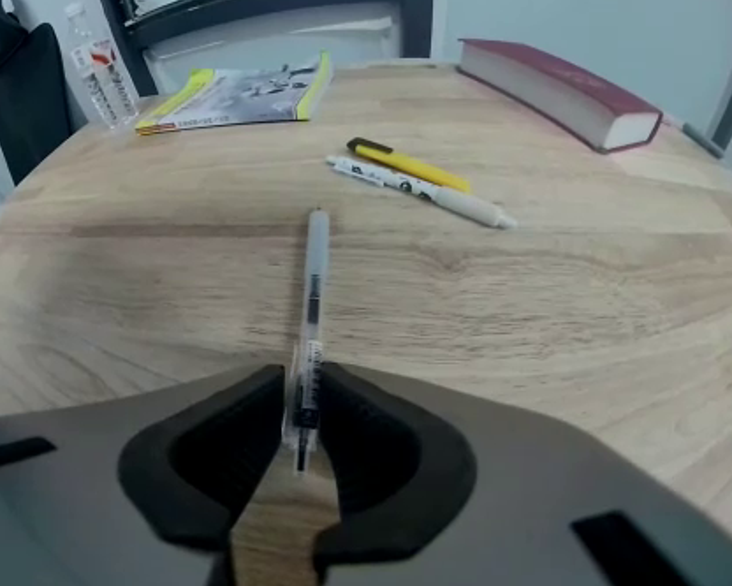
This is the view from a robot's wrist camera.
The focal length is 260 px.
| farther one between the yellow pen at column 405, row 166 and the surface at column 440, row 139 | the surface at column 440, row 139 |
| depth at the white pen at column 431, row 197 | 17 cm |
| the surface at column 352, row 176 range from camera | 19 cm |
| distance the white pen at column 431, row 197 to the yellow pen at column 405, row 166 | 4 cm |
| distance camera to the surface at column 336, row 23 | 52 cm |
